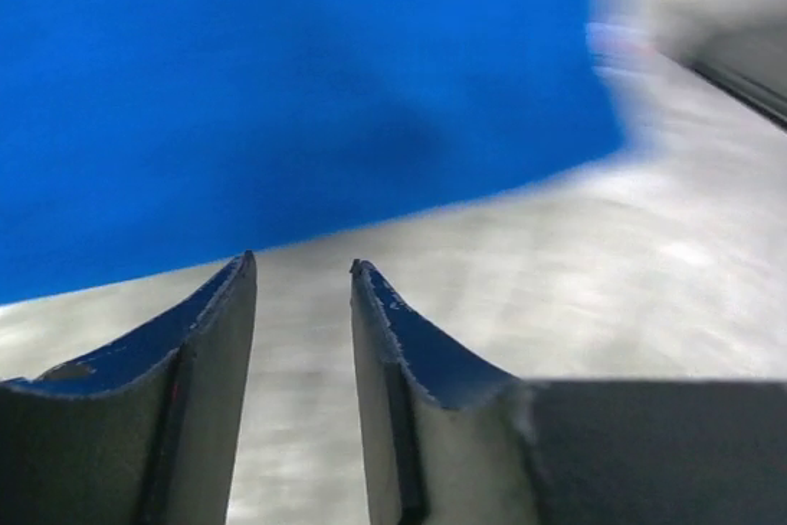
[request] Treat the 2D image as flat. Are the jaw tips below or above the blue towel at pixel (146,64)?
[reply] below
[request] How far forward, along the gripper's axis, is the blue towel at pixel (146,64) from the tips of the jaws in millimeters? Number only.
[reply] 78
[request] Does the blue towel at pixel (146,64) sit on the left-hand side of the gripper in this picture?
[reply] yep
